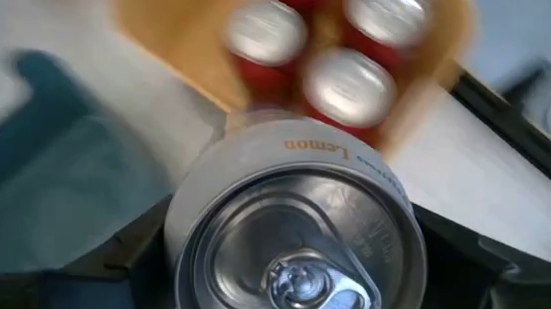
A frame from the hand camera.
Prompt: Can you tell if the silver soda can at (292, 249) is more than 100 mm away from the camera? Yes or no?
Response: No.

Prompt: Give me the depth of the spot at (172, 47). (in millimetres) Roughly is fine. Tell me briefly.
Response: 362 mm, roughly.

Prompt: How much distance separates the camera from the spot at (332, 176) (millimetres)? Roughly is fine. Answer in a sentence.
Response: It's 74 mm away.

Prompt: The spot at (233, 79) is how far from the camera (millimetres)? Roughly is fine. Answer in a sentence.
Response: It's about 379 mm away.

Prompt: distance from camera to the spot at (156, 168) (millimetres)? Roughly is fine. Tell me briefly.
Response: About 369 mm.

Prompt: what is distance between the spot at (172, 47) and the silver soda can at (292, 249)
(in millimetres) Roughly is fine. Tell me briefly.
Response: Just about 346 mm.

